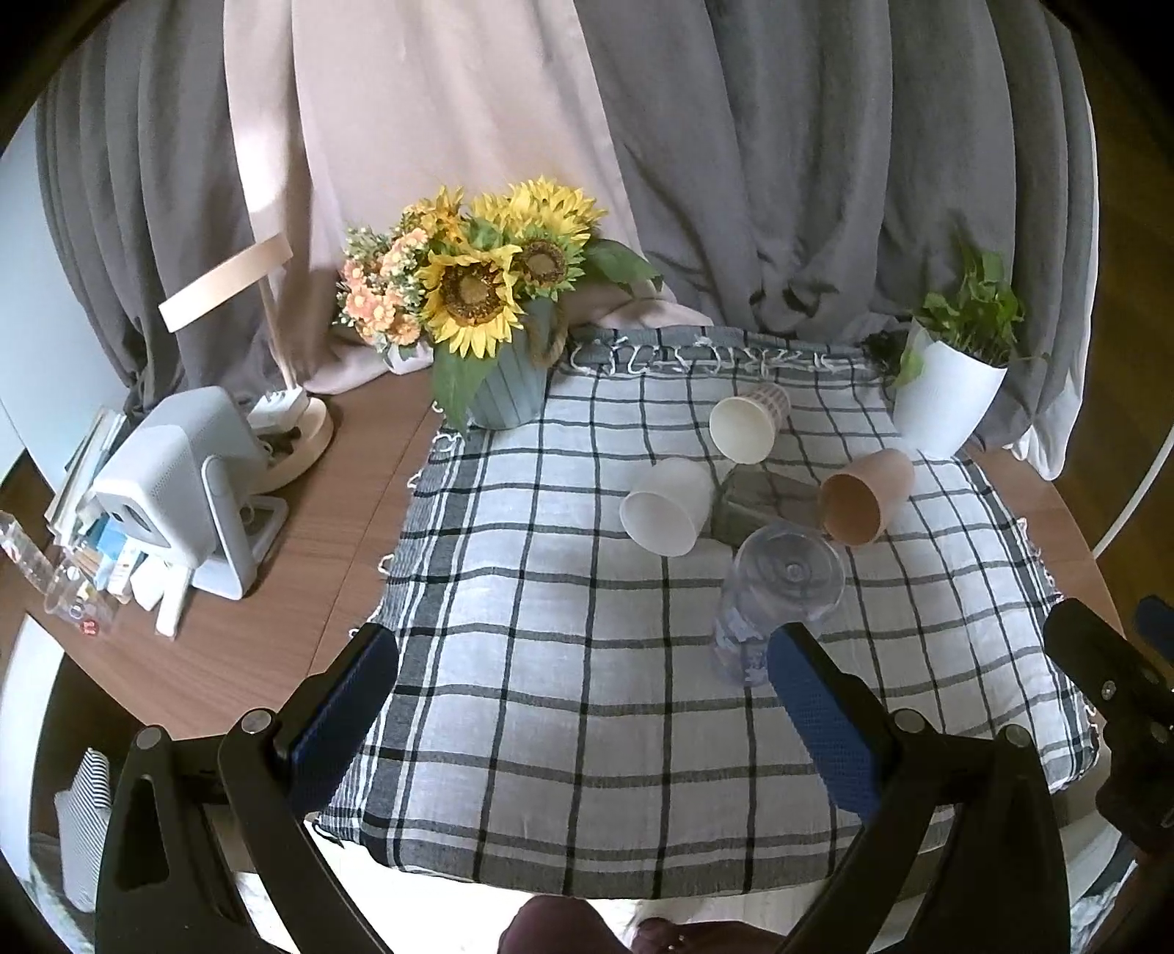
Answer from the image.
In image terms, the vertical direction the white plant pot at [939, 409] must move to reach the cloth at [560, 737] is down.
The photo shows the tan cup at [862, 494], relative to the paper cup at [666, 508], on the right.
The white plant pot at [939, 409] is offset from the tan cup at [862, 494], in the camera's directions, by 16.4 cm to the right, 10.2 cm up and 4.4 cm forward.
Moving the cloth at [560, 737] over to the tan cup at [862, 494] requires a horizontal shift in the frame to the right.
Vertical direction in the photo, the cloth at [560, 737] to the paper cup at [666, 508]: up.
